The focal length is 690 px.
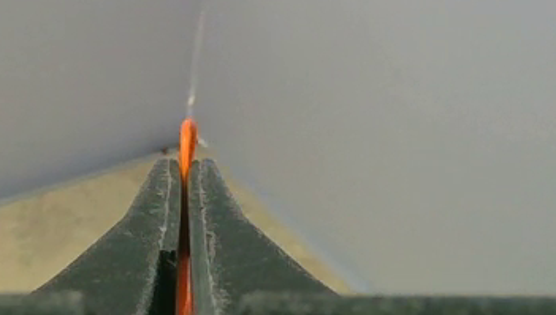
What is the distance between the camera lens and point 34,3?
81.4cm

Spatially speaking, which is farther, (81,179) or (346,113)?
(81,179)

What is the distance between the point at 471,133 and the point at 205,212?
63.1 cm

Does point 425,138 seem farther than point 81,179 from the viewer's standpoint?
No

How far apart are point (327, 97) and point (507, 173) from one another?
243 mm

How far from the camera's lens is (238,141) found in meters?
1.021

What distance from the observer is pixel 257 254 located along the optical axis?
9.3 cm

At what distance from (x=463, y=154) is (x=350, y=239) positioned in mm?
219

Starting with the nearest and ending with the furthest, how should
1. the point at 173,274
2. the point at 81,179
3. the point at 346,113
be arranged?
the point at 173,274
the point at 346,113
the point at 81,179

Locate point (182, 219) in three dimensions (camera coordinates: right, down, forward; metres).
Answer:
(-0.015, 0.010, 0.109)

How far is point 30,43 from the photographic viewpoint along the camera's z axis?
33.11 inches

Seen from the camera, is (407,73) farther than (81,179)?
No

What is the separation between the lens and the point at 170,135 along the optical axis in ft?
3.636

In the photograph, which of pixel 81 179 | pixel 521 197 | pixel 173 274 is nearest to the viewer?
pixel 173 274

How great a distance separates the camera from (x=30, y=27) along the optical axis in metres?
0.829

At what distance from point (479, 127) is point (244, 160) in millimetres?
404

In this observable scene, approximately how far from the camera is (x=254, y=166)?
1.003m

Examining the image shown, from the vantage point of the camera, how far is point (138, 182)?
3.222ft

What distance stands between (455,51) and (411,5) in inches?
2.69

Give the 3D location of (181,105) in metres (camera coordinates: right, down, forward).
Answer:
(-0.156, -0.083, 1.086)

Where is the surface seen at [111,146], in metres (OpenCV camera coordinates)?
(-0.256, -0.017, 1.035)

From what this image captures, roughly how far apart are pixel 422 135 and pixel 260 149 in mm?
290

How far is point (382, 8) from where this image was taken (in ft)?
2.451
